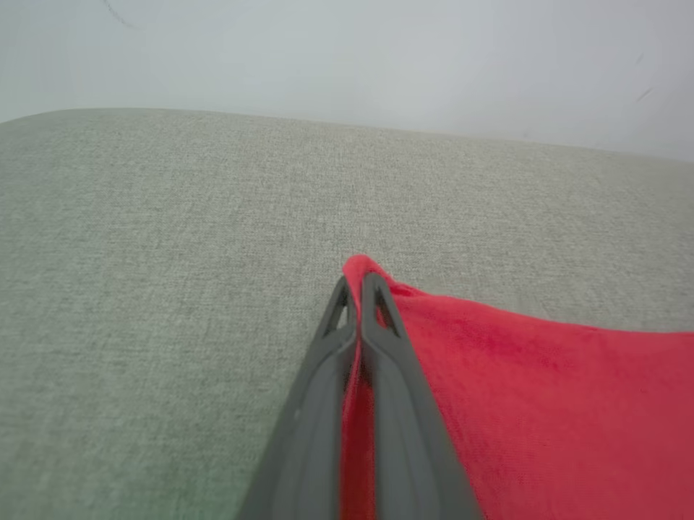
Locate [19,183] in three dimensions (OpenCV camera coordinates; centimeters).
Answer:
(-16.1, -3.8, 16.7)

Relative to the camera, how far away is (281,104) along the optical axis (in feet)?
1.236

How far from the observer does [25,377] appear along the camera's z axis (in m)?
0.106

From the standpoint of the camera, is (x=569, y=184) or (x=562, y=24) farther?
(x=562, y=24)

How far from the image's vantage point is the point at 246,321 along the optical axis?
124 millimetres

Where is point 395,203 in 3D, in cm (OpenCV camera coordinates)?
(2.4, -2.9, 17.9)

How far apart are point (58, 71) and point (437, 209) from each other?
1.348ft

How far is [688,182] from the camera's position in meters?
0.237

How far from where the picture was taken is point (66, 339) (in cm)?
11.5

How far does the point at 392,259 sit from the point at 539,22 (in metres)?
0.336

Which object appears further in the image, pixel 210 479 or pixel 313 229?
pixel 313 229

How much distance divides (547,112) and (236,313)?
1.393 ft

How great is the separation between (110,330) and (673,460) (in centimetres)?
18.1

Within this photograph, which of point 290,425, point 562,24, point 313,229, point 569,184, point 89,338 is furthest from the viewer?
point 562,24

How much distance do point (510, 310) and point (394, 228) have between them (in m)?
0.061

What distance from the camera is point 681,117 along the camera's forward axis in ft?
1.309

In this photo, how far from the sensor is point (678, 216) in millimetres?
204

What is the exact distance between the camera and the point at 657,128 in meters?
0.408

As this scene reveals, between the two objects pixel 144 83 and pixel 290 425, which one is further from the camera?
pixel 144 83

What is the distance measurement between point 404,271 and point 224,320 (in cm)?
7.2

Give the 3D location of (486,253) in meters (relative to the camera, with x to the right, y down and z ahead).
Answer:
(0.063, -0.003, 0.159)

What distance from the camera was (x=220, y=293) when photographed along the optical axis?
0.131 m

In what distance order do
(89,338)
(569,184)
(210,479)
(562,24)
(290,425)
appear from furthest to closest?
(562,24)
(569,184)
(89,338)
(210,479)
(290,425)
